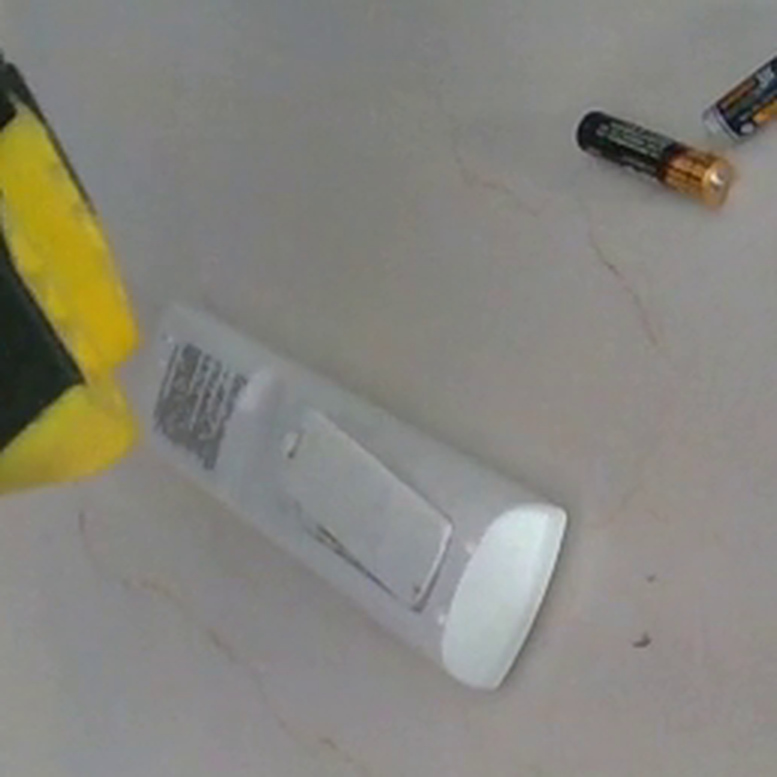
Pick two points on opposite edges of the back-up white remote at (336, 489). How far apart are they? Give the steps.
Real span ≈ 4.7 cm
Edge pixels: (299, 557), (381, 410)
Span in the image = √((381 - 299)² + (557 - 410)²) = 168 px
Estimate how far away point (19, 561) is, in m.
0.470
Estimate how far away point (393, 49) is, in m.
0.346
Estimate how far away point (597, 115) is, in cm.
28.4
